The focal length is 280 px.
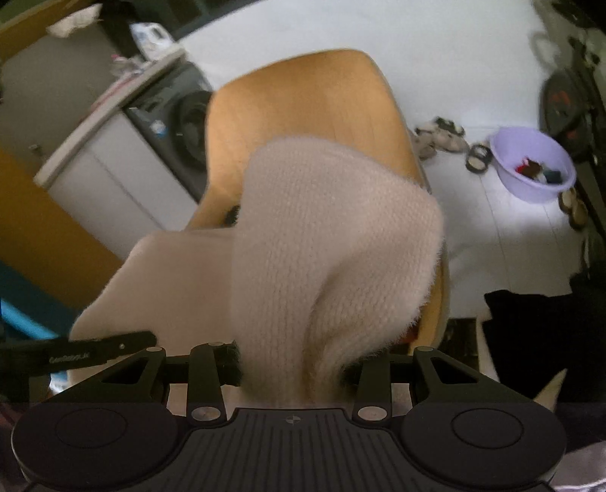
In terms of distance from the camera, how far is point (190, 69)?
1344 mm

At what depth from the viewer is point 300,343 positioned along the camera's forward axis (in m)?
0.088

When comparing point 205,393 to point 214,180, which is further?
point 214,180

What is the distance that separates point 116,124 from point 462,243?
162.5cm

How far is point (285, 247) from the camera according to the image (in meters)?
0.092

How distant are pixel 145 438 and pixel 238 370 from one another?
0.161 ft

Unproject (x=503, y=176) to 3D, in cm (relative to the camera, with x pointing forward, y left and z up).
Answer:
(106.4, -105.6, 44.3)

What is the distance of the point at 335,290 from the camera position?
0.088 meters

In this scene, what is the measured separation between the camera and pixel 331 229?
93 mm

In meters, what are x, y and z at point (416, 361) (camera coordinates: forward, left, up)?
(0.081, -0.040, -0.030)

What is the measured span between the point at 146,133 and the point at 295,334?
1.442m

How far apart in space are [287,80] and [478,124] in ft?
5.123

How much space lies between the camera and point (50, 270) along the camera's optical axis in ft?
2.257

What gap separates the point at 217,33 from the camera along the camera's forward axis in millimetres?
1202

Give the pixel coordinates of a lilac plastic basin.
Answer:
(530, 166)

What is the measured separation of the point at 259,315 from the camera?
0.091 metres

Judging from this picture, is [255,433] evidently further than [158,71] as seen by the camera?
No

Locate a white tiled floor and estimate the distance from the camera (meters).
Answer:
(492, 234), 1.025 meters

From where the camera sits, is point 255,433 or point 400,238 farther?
point 400,238
